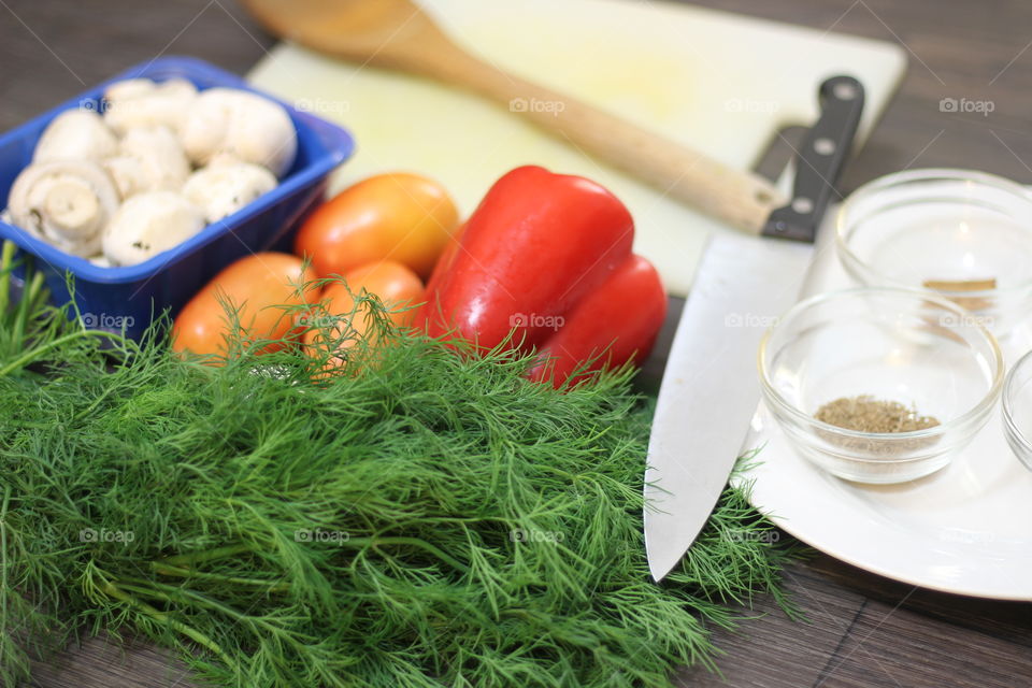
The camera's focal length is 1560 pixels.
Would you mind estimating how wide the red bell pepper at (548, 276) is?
0.083 m
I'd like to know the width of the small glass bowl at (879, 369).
0.098 m
